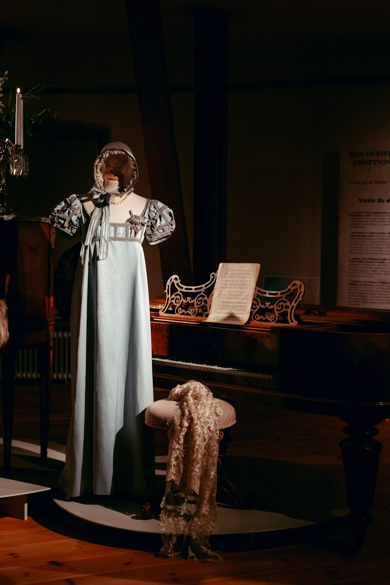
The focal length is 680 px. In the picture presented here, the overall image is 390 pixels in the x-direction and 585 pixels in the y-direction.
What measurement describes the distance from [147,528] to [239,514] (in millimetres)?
454

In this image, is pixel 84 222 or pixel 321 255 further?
pixel 321 255

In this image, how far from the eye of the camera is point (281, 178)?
6461mm

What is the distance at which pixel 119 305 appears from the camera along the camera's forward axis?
322 cm

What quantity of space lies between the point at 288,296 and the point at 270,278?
527 millimetres

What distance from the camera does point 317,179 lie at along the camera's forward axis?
636cm

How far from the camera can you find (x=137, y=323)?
321 cm

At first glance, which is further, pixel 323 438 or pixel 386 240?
pixel 386 240

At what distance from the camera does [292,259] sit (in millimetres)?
6453

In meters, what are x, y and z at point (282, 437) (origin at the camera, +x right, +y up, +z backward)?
(0.65, -1.07, -4.98)

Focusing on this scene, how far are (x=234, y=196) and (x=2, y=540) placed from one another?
13.9 feet

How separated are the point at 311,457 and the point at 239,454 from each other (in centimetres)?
48

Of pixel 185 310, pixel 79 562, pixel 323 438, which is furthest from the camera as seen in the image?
pixel 323 438

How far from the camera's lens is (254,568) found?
2.83 metres

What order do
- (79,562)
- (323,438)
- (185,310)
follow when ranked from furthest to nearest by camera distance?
(323,438)
(185,310)
(79,562)

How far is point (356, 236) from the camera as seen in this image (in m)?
6.22

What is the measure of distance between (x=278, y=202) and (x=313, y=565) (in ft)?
13.6

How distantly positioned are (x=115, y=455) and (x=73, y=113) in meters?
4.43

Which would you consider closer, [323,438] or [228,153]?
[323,438]

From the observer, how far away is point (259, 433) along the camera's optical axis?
201 inches

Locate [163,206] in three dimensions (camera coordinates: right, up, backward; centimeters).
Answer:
(-16, 43, -338)

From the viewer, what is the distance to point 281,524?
3.04 metres

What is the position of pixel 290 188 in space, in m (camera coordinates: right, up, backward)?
(0.91, 0.99, -6.44)
